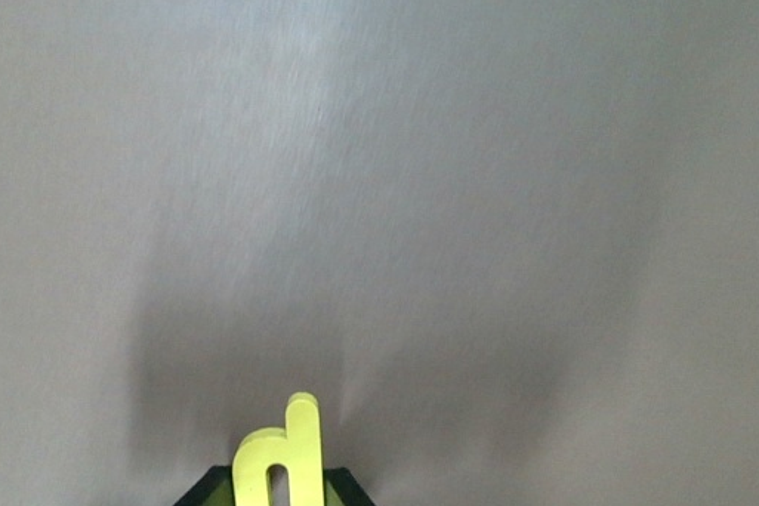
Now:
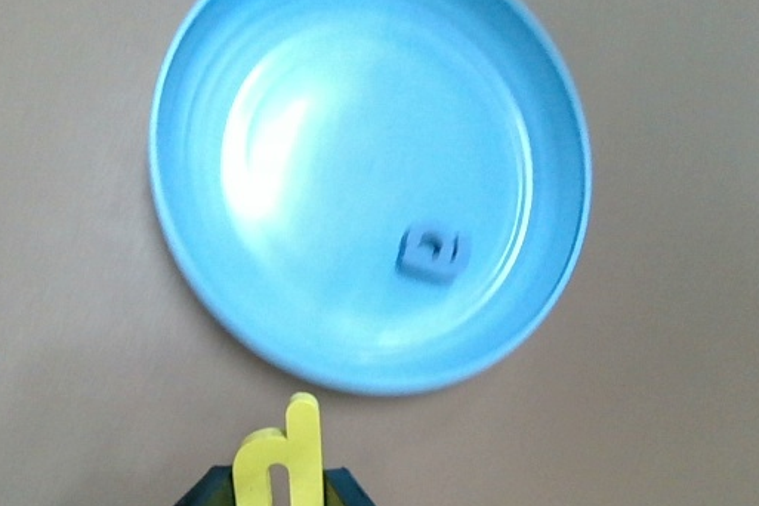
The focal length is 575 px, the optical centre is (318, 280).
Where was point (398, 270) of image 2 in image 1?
out of view
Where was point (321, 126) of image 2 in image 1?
out of view
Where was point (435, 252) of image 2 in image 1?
out of view
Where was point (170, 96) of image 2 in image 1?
out of view
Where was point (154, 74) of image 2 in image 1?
out of view
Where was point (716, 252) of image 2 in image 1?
out of view
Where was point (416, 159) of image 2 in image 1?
out of view
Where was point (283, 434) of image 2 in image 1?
moved
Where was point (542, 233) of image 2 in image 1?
out of view
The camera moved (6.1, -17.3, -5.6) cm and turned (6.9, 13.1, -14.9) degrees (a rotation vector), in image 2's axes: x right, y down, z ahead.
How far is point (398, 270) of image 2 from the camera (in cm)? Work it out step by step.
Match in image 1: out of view, so can't triangulate
Depth ≈ 25.8 cm
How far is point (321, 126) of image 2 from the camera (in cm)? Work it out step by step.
Match in image 1: out of view, so can't triangulate
Depth ≈ 25.6 cm
